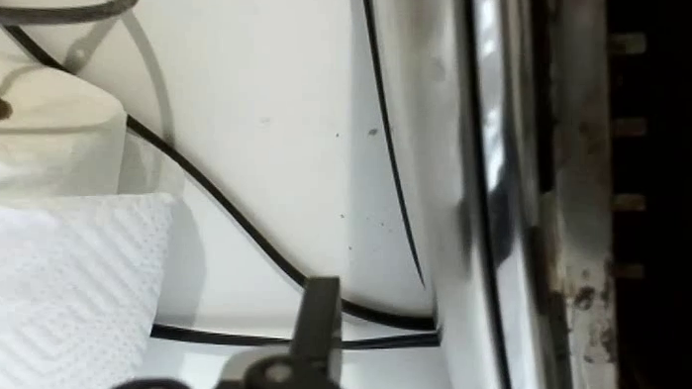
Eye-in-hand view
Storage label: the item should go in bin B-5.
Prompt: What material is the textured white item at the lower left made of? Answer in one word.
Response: Paper

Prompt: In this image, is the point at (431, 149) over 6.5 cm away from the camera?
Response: Yes

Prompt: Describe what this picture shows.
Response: Textured white paper and black cords are on the left, with a shiny metal object that has a dark opening on the right.

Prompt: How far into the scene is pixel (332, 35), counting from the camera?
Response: 30.7 cm

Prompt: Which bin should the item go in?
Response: Bin B-5

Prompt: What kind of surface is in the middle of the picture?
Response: A plain white surface

